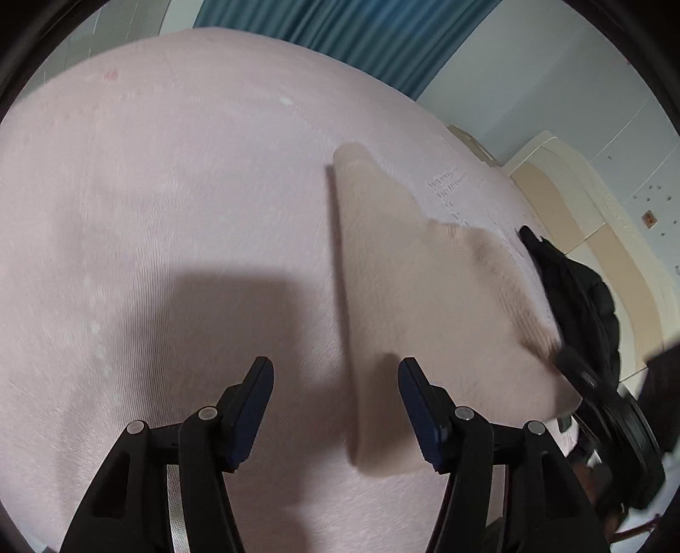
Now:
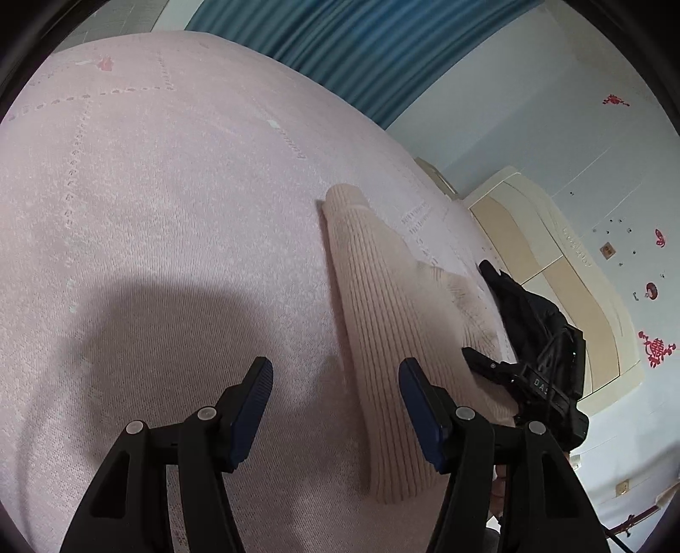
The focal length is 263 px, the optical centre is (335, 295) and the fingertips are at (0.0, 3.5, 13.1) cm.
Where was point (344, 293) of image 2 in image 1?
[346, 251]
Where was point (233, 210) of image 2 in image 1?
[238, 185]
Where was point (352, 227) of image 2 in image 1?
[354, 183]
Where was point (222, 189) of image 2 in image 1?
[228, 166]
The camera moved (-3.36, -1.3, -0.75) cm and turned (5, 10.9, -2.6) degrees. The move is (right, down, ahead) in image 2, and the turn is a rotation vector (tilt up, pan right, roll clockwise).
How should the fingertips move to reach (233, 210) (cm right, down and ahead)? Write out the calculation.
Match in image 1: (238, 185)
Lens distortion: significant, but it mostly cancels in the depth
With the camera's turn undone = (238, 185) rotated by (-5, -10.9, 2.6) degrees = (186, 197)
Parallax in x = 186 − 233 = -47 px
Pixels from centre = 186 − 335 = -149 px
Depth = (focal length × move right − pixels from centre × move ahead) / parallax = (263 × (-3.36) − (-149) × (-0.75)) / (-47) = (-883.68 − 111.75) / (-47) = -995.43 / (-47) = 21.2 cm
Right of the camera ≈ -9.1 cm
Down from the camera ≈ -7.5 cm
From the fingertips = (right, down, depth) − fingertips = (-9.1, -7.5, 21.2) − (0.0, 3.5, 13.1) = (-9.1, -11.0, 8.1) cm
Between the fingers? no
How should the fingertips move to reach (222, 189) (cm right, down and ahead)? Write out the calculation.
Match in image 1: (228, 166)
Lens distortion: significant, but it mostly cancels in the depth
With the camera's turn undone = (228, 166) rotated by (-5, -10.9, 2.6) degrees = (176, 176)
Parallax in x = 176 − 222 = -46 px
Pixels from centre = 176 − 335 = -159 px
Depth = (focal length × move right − pixels from centre × move ahead) / parallax = (263 × (-3.36) − (-159) × (-0.75)) / (-46) = (-883.68 − 119.25) / (-46) = -1002.93 / (-46) = 21.8 cm
Right of the camera ≈ -10.7 cm
Down from the camera ≈ -10.1 cm
From the fingertips = (right, down, depth) − fingertips = (-10.7, -10.1, 21.8) − (0.0, 3.5, 13.1) = (-10.7, -13.6, 8.7) cm
Between the fingers? no
